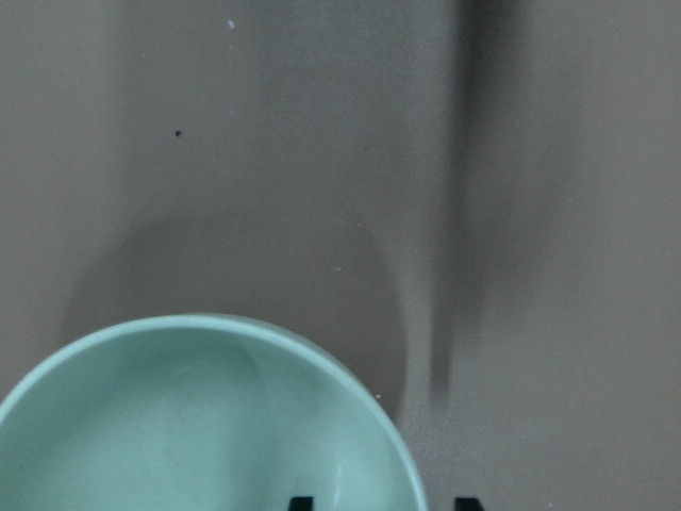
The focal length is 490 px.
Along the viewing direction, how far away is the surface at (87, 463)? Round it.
I'd say 7 in.
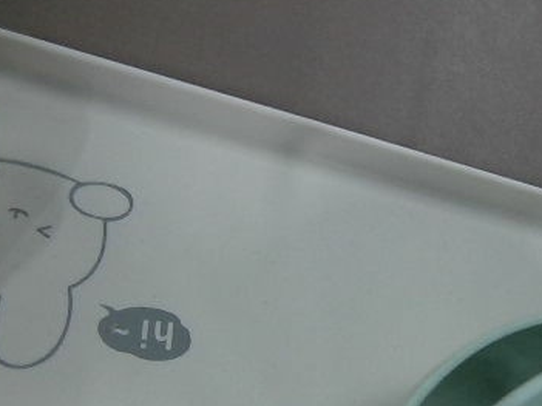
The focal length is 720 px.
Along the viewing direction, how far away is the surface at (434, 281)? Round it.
I'd say 10 in.
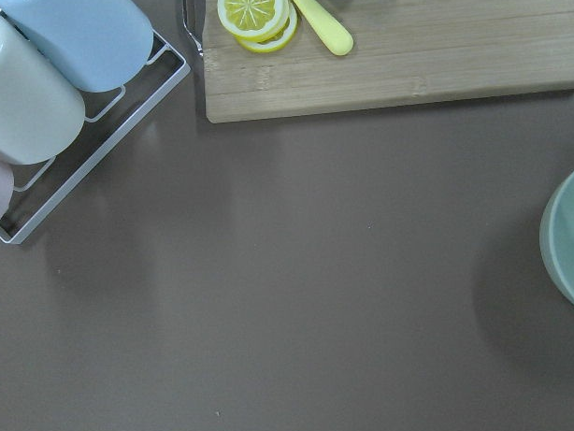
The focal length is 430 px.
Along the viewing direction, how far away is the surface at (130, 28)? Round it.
I'd say 12 in.
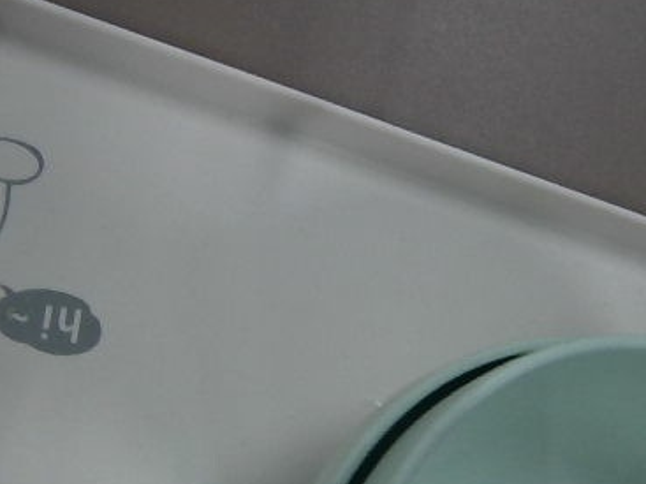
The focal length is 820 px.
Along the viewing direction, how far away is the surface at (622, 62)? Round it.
I'd say 11 in.
